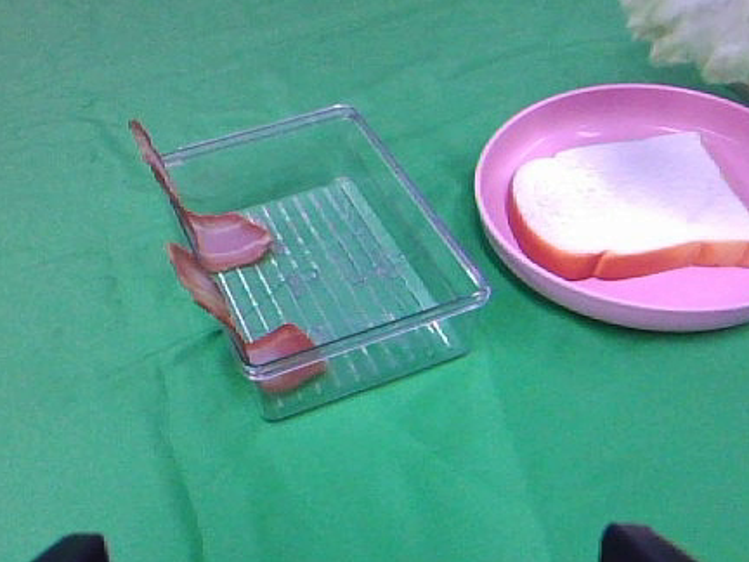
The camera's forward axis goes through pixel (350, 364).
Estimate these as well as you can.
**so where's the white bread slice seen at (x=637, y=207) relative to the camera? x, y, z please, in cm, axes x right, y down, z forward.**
16.9, -9.2, 50.5

